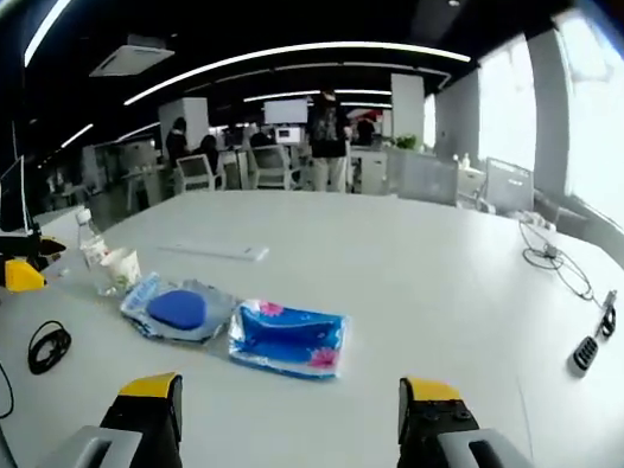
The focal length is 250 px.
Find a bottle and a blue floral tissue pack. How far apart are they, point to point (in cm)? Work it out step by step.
Bottle: at (91, 243), depth ≈ 36.1 cm
Blue floral tissue pack: at (291, 341), depth ≈ 29.1 cm
Offset across the image ≈ 38.8 cm
Depth offset = 36.1 - 29.1 = 7.0 cm
Straight-line distance = √(offset across the image² + depth offset²) = √(38.8² + 7.0²) = 39.4 cm
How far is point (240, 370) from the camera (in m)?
0.271
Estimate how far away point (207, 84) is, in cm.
419.3
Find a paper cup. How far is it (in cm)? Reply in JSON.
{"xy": [120, 263], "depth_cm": 36.3}
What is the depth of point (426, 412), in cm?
6.8
